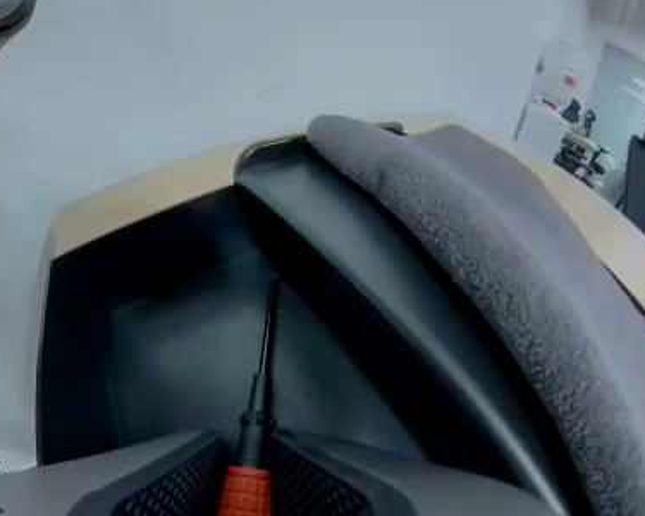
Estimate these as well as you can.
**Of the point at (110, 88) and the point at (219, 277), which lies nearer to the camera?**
point at (219, 277)

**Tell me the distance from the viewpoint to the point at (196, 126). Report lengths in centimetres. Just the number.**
33.8

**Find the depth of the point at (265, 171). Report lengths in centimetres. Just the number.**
14.4

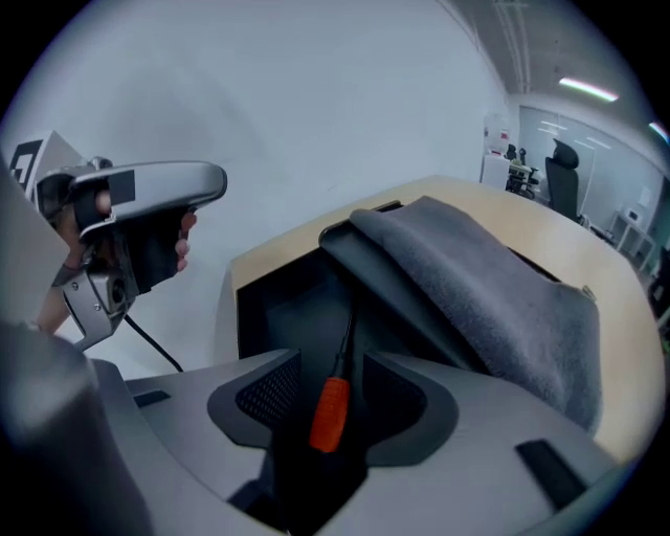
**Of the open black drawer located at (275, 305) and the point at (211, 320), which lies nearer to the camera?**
open black drawer located at (275, 305)

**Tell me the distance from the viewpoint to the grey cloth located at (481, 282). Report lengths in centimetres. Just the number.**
9.4

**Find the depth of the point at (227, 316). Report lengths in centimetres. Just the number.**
42.2

